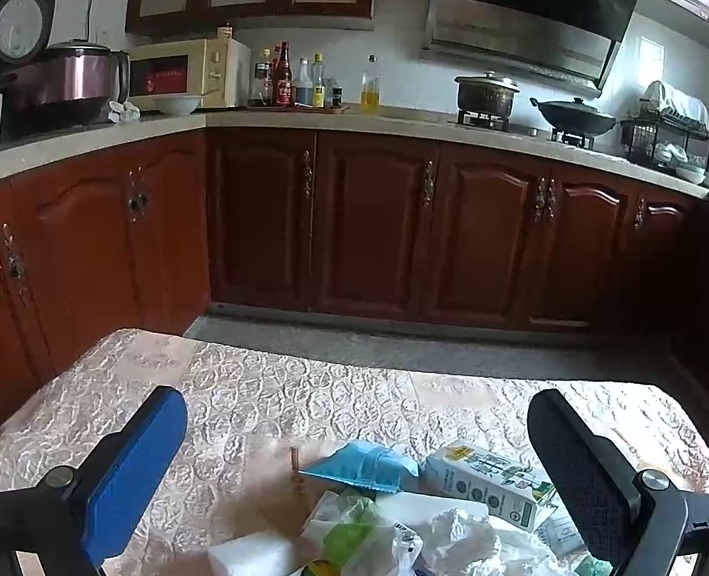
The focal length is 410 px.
### Which is the more faraway one, the cream embossed-cloth table at [258, 386] or pixel [380, 538]? Format: JSON
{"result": "cream embossed-cloth table at [258, 386]"}

### Out of pixel [634, 431] and pixel [576, 547], which one is the farther away? Format: JSON
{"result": "pixel [634, 431]"}

### Compared with pixel [654, 295], is pixel [51, 127] closer to the camera? Format: JSON
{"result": true}

### Tell me how far it is between the cream embossed-cloth table at [258, 386] and pixel [576, 547]. Give it in cm. Format: JSON
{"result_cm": 37.2}

### how far away is pixel [688, 462] from the camera in this shot
Give it in cm. Format: JSON
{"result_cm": 32.5}

### Guess how far pixel [205, 527] is from the lens. Give it in cm. Format: JSON
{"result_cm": 28.1}

### Calculate the distance from pixel [205, 527] to pixel [634, 431]. Give it in cm. Format: JSON
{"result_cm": 47.6}

### How far is pixel [380, 538] located from pixel [654, 295]? Give it in cm. Format: JSON
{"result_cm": 165.8}

